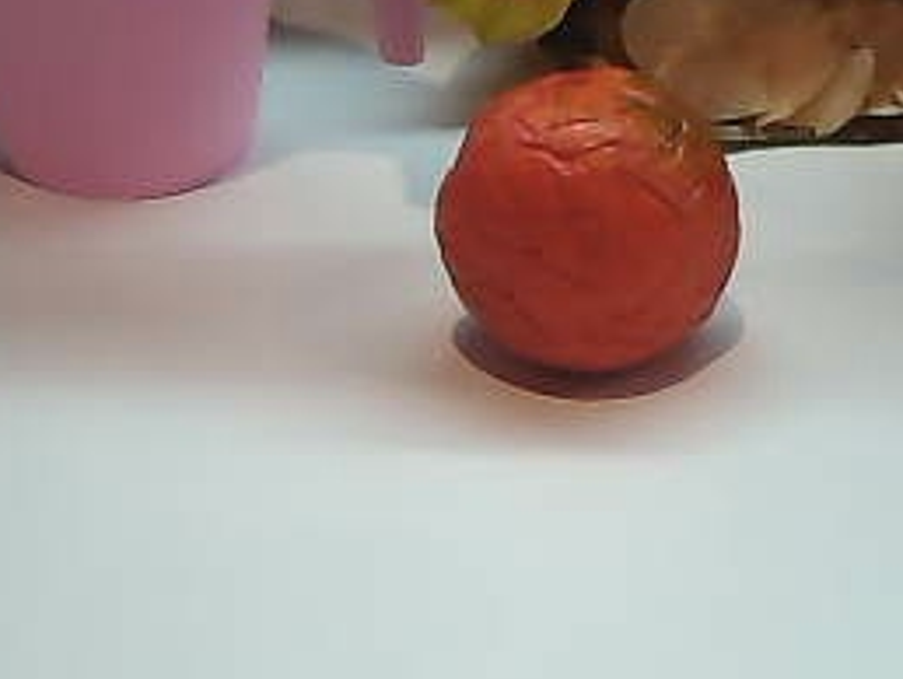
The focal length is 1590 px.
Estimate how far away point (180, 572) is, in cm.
34.6
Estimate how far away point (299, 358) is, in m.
0.419
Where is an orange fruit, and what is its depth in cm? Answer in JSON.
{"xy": [589, 204], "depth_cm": 36.2}
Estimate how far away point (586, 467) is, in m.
0.373
